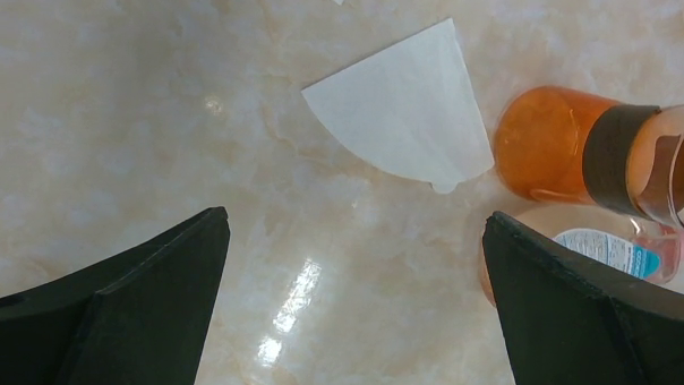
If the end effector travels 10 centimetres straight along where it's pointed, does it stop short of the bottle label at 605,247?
No
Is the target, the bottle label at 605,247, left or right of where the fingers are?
Confirmed: right.
